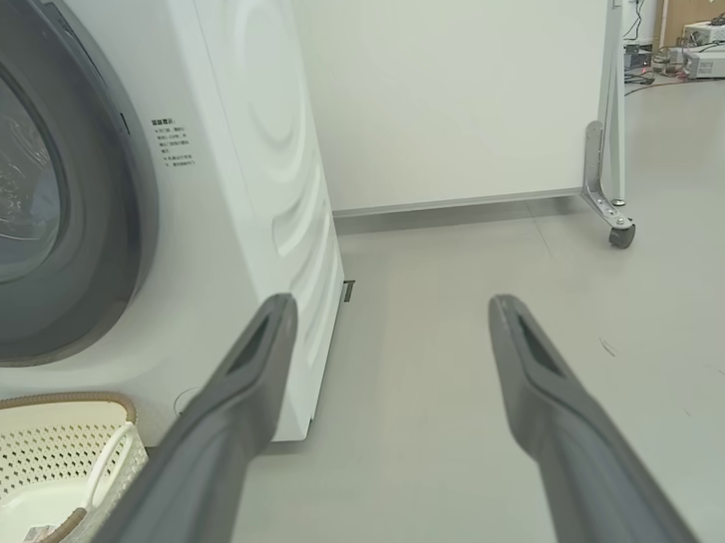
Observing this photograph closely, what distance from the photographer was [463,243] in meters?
1.167

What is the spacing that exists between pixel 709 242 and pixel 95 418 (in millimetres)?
1191

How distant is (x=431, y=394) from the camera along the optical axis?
0.758 m

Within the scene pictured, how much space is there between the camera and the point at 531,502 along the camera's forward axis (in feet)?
1.875

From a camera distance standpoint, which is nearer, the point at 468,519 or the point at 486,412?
the point at 468,519

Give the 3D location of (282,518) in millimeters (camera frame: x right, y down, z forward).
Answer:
(-102, 315, 602)

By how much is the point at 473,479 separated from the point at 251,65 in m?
0.589

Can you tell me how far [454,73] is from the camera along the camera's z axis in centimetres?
103.1

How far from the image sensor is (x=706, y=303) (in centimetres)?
84.7

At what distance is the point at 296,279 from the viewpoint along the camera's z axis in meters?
0.706

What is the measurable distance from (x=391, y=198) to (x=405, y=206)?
42 millimetres

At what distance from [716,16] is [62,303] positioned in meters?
3.416

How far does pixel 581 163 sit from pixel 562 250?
0.700 ft

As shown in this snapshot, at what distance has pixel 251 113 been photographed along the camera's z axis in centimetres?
58.9

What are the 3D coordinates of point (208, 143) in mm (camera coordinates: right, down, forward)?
(-144, -119, 467)

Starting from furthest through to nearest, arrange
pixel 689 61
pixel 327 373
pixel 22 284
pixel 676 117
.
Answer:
pixel 689 61 > pixel 676 117 > pixel 327 373 > pixel 22 284

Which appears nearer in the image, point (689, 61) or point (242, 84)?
point (242, 84)

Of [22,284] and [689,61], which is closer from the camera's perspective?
[22,284]

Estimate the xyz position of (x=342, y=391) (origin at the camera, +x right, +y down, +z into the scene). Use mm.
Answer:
(-34, 196, 789)

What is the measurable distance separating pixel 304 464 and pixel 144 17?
55.4cm

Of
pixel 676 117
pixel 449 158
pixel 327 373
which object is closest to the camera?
pixel 327 373

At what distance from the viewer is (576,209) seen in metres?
1.239

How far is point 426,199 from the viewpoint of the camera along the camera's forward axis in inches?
46.63
